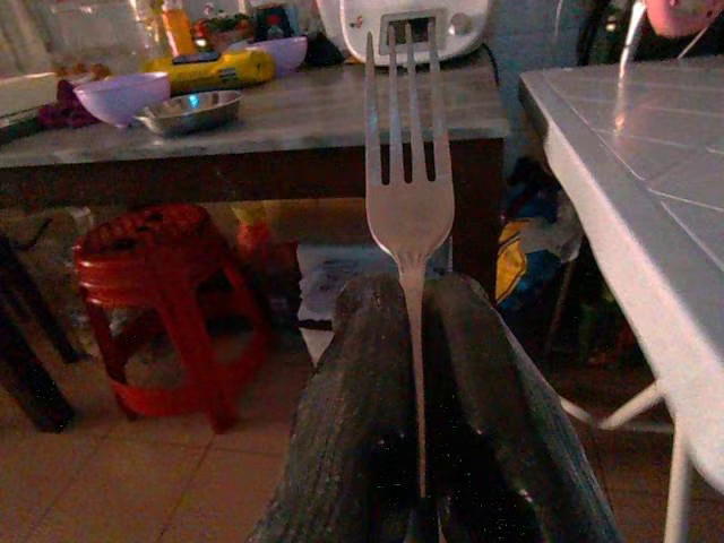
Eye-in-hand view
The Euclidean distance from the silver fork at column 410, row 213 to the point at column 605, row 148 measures 345 millimeters.
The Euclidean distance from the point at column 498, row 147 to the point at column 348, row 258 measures 657 millimeters.
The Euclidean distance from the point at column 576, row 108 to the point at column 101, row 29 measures 1143 millimeters.
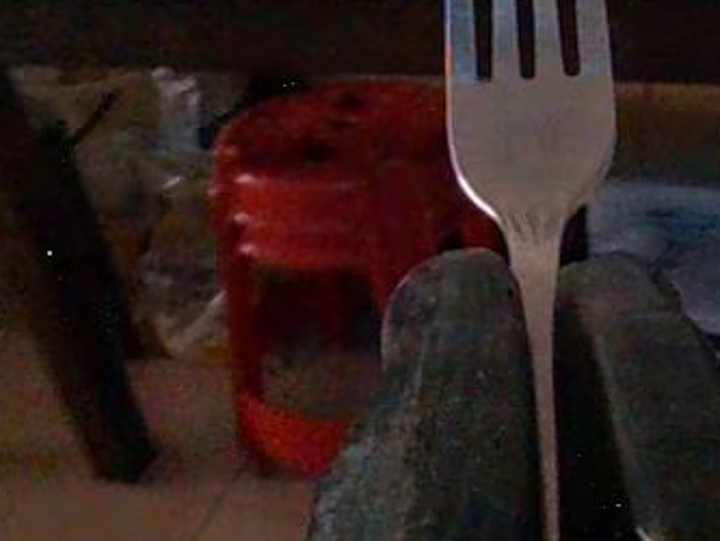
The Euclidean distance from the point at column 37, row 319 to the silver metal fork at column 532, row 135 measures 1015 millimeters.
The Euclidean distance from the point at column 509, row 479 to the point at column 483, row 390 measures 9 millimeters.
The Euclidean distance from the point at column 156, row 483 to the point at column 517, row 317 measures 1183 millimeters.
